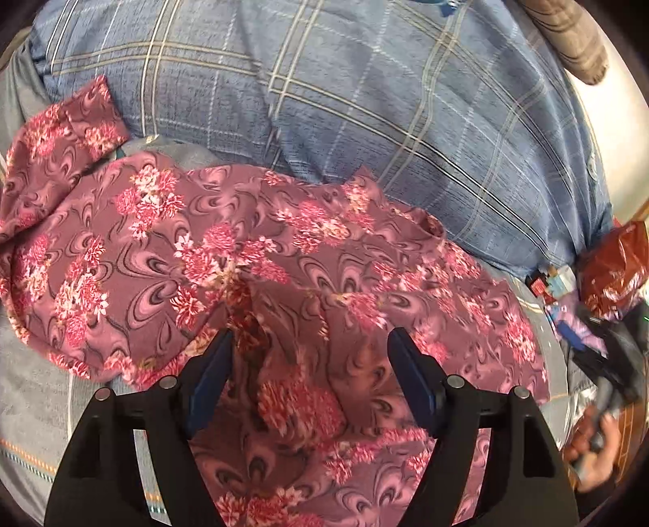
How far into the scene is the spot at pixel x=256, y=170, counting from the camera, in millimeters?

213

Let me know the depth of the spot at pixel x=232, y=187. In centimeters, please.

19.3

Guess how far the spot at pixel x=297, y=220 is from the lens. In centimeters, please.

21.0

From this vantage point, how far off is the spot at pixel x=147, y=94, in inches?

6.2

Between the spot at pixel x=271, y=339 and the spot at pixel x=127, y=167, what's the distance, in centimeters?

18.3

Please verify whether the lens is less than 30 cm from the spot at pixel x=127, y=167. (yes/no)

Yes

